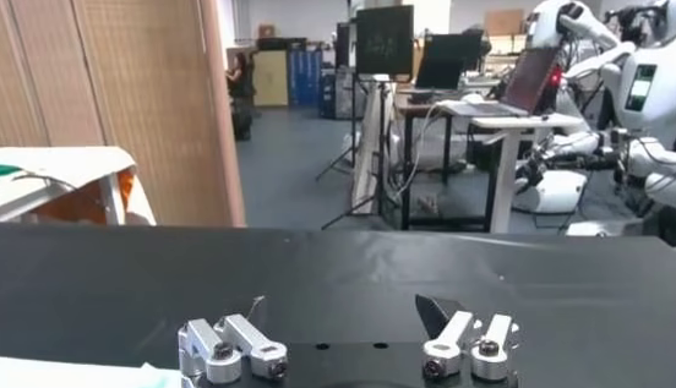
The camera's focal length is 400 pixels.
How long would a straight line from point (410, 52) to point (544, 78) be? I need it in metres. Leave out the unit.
0.69
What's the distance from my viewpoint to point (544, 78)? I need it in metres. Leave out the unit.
1.48
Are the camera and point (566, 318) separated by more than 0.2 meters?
Yes
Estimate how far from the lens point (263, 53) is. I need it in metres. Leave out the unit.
6.61
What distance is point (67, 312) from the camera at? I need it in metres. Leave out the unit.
0.42
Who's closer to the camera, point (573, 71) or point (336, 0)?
point (573, 71)
